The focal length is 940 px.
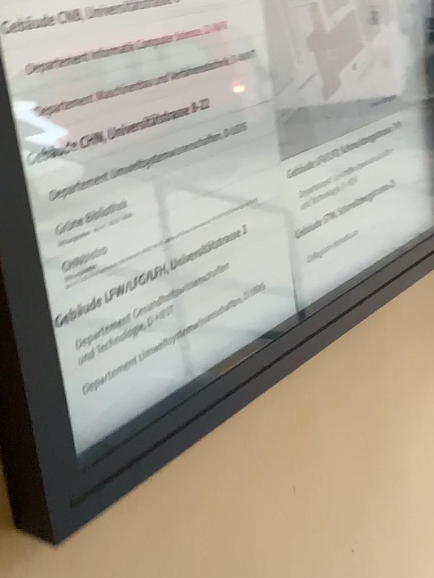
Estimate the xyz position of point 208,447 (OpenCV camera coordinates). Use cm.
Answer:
(-1, 20, 123)

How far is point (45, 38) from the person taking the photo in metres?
0.88

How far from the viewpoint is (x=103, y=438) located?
102 cm

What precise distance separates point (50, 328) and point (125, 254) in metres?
0.13

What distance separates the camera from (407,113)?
57.5 inches

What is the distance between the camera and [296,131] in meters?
1.25

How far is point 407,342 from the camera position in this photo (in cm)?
162

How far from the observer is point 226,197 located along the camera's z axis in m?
1.13

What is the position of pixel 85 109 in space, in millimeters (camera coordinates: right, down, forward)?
(-134, -182, 940)

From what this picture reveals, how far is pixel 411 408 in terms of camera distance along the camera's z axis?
165 centimetres

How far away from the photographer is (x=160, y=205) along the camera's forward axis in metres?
1.04

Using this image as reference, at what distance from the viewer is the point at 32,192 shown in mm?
897

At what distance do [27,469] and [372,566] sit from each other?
0.83 meters

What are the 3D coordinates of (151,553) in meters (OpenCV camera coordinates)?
(-0.08, 0.31, 1.15)
